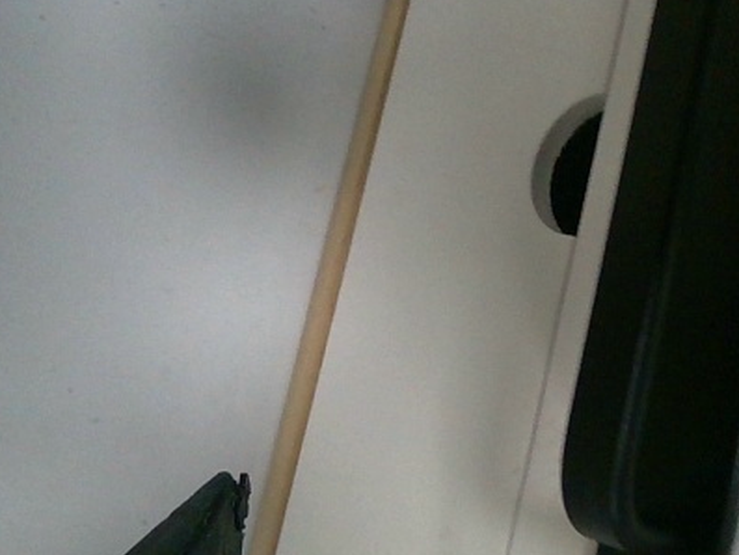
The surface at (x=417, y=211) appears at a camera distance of 23.6 cm.
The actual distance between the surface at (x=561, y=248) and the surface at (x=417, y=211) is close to 6.4 cm.
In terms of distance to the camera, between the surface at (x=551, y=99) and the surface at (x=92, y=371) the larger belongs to the surface at (x=92, y=371).
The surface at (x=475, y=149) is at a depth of 22.0 cm.
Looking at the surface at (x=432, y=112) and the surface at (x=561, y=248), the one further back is the surface at (x=432, y=112).
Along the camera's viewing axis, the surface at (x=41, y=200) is 22.1 cm out.
